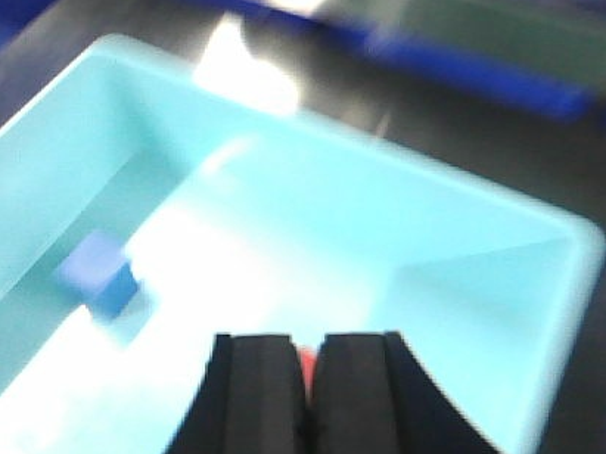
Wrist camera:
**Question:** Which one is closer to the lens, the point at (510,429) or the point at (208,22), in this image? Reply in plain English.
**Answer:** Weighing the point at (510,429) against the point at (208,22) for camera distance, the nearer is the point at (510,429).

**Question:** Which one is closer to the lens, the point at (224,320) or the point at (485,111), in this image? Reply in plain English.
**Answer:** Weighing the point at (224,320) against the point at (485,111) for camera distance, the nearer is the point at (224,320).

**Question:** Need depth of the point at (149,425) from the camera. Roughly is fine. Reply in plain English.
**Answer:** Along the camera's viewing axis, the point at (149,425) is 41cm out.

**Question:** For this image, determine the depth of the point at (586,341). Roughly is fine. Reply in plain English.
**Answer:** Relative to the camera, the point at (586,341) sits at a depth of 45cm.

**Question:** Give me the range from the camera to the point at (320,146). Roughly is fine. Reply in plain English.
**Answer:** Along the camera's viewing axis, the point at (320,146) is 42cm out.

